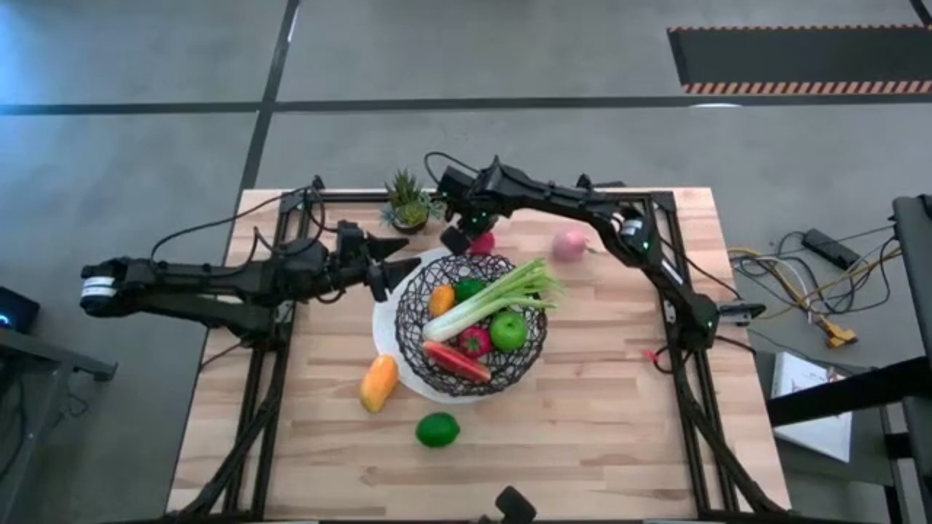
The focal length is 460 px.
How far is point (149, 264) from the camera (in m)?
0.718
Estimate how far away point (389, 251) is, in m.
0.870
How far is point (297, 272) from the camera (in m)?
0.700
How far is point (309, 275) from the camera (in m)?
0.719
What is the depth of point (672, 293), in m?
0.858
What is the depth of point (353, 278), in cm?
79.2
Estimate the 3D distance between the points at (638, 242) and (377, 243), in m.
0.457
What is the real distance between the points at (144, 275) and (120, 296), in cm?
4.8
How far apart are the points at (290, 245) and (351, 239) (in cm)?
9.6
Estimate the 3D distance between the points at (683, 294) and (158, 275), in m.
0.898
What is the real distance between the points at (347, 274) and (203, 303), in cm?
29.3
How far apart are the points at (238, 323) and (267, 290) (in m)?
0.189
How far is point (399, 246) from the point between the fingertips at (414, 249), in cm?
4.3
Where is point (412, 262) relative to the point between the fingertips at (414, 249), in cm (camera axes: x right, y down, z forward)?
0.2, 2.4, -4.1
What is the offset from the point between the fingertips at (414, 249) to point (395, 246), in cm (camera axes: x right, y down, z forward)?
-3.8, -0.6, 2.7
